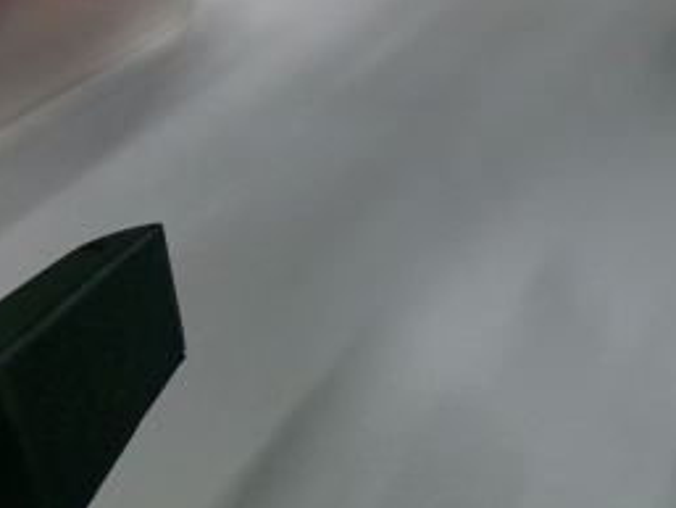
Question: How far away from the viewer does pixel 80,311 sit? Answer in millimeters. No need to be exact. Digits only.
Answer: 66

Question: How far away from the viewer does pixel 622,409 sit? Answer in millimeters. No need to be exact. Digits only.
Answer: 127

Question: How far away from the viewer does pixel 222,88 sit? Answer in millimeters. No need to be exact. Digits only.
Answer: 199

